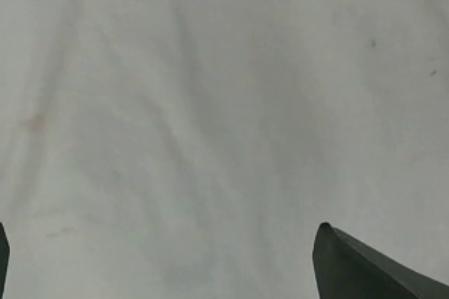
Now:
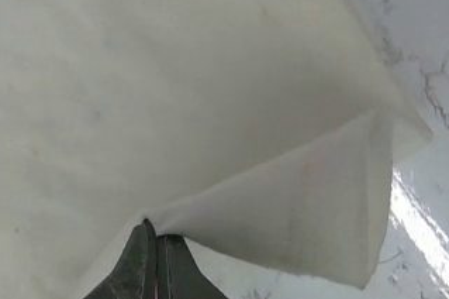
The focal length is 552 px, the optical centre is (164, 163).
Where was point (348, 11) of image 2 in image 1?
[446, 65]
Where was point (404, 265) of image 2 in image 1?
hidden
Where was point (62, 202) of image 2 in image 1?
[141, 122]
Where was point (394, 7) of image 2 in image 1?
out of view
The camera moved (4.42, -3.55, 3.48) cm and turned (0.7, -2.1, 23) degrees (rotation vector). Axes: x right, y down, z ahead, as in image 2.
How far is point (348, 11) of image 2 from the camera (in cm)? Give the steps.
In image 1: (446, 65)
Lens distortion: small
With the camera's turn undone = (446, 65) rotated by (-0.7, 2.1, -23) degrees = (410, -38)
Shift in x = 410 - 348 = 62 px
Pixels from centre = 410 - 164 = 246 px
Depth = (focal length · move right - pixels from centre · move ahead) / shift = (552 · 4.42 - 246 · 3.48) / 62 = (2439.84 - 856.08) / 62 = 1583.76 / 62 = 25.5 cm
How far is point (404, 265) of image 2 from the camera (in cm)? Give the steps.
In image 1: hidden, so can't triangulate
Estimated depth ≈ 25.6 cm
